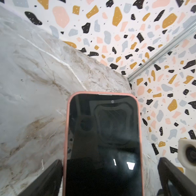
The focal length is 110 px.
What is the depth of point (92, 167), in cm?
9.8
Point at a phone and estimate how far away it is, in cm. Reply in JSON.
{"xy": [102, 135], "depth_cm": 10.3}
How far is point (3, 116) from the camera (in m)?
0.20
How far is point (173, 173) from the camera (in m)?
0.07
